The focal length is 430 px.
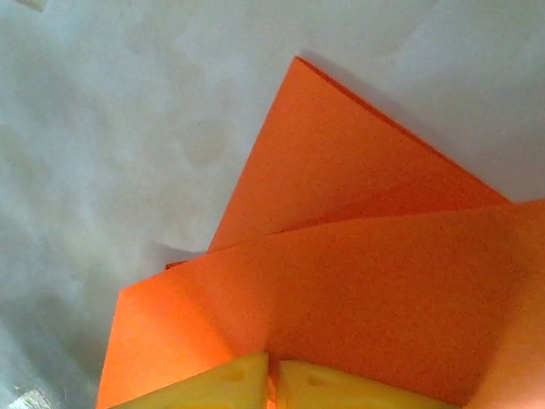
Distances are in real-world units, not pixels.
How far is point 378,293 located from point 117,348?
79 mm

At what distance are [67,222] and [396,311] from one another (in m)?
0.09

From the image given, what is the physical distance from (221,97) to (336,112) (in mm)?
24

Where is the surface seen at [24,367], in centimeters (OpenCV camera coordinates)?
(-9.8, 6.4, 17.0)

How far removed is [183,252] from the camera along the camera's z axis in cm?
9.7

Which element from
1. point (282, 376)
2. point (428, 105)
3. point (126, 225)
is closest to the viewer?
point (428, 105)

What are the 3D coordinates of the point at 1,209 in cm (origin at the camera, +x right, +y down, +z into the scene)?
(-8.9, 0.2, 14.2)

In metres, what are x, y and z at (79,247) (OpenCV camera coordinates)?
(-0.054, 0.012, 0.122)

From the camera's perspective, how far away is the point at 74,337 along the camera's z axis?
139mm

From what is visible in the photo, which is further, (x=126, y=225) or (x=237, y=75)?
(x=126, y=225)

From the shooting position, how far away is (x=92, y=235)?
0.381 ft

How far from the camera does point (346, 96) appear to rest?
0.214 ft

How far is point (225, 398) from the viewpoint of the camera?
0.230 ft

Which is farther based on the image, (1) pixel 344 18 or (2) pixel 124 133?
(2) pixel 124 133

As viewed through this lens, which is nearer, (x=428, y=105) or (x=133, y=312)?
(x=428, y=105)

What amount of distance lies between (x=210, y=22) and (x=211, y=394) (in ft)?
0.21

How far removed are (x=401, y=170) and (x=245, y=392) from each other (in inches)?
1.75

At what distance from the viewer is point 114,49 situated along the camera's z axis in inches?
3.62

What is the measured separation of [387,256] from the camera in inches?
2.73

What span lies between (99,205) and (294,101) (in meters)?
0.07

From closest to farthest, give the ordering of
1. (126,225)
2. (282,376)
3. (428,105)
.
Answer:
(428,105) < (282,376) < (126,225)

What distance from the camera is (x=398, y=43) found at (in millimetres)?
60

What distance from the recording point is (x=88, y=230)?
0.383ft
